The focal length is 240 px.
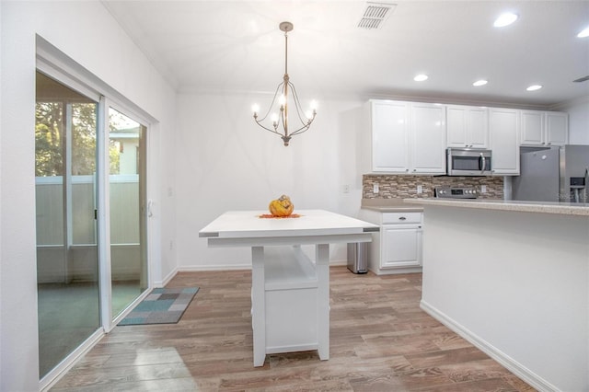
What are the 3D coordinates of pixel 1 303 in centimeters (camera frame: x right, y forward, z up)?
(-127, 104, -46)

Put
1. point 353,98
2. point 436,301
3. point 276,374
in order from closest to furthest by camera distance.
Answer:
point 276,374 < point 436,301 < point 353,98

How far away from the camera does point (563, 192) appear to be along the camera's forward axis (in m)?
3.28

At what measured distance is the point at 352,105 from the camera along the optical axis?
3.59 metres

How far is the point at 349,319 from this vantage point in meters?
2.05

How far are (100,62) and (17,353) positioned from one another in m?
1.80

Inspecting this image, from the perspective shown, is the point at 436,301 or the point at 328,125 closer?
the point at 436,301

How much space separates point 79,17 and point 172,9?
0.63 meters

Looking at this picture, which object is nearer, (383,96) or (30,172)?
(30,172)

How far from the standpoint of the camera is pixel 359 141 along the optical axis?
142 inches

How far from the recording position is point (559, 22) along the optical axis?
203 cm

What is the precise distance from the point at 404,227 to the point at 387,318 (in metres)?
1.43

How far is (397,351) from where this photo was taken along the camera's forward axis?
5.39ft

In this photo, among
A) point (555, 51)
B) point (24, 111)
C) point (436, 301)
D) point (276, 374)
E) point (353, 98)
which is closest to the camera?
point (24, 111)

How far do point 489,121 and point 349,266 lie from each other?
303 cm

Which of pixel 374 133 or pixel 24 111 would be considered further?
pixel 374 133

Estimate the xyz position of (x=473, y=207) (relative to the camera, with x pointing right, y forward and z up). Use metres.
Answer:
(1.15, 1.53, -0.07)

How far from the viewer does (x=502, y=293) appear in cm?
152

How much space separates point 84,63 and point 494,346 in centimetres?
325

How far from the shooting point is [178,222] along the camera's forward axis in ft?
10.9

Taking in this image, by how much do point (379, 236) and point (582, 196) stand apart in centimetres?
284

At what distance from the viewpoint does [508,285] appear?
1.49m

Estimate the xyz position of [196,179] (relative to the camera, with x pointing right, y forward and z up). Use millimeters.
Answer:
(-1373, 3346, 226)
